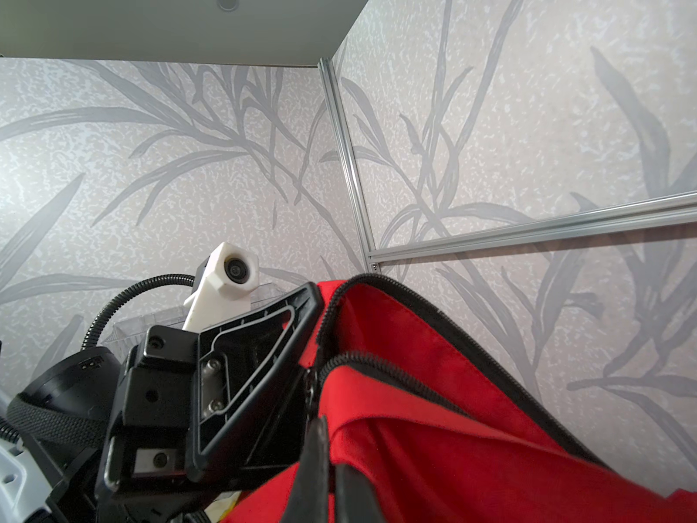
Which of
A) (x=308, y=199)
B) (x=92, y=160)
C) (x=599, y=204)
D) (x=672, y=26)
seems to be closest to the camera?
(x=672, y=26)

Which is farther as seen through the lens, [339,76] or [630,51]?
[339,76]

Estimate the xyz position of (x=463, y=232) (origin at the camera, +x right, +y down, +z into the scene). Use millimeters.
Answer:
(233, -56, 627)

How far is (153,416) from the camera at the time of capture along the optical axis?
0.409ft

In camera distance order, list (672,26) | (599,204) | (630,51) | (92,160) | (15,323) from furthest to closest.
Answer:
(92,160) → (15,323) → (599,204) → (630,51) → (672,26)

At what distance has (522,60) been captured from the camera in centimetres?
47.3

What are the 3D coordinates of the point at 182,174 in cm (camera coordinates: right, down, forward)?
(-39.7, -19.4, 67.4)

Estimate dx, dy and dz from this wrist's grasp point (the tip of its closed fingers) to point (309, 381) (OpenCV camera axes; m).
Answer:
(-0.009, -0.004, 0.029)

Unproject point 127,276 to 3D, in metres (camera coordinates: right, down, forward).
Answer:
(-0.484, 0.031, 0.608)

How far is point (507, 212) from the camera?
54.3 centimetres

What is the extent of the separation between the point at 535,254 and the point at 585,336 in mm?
137

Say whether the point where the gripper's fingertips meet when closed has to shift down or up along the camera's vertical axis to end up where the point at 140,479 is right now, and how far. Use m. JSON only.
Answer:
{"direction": "down", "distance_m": 0.034}

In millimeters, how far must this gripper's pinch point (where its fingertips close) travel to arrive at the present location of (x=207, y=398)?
72

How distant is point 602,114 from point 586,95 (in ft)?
0.11

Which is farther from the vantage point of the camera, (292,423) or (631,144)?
(631,144)

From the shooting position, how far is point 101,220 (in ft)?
1.94

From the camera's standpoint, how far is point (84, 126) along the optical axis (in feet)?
1.93

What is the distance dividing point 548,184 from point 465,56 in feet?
0.84

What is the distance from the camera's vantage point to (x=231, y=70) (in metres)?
0.75

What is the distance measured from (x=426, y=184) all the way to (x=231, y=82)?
1.821 ft

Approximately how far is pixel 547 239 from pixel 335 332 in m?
0.46

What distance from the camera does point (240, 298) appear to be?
20.9 centimetres

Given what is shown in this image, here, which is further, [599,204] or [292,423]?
[599,204]

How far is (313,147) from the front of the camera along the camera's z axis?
847 mm

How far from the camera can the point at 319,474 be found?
68 mm

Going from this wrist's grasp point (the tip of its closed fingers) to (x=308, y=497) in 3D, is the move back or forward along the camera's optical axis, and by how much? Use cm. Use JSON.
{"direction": "back", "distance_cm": 3.1}

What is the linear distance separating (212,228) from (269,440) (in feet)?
2.17
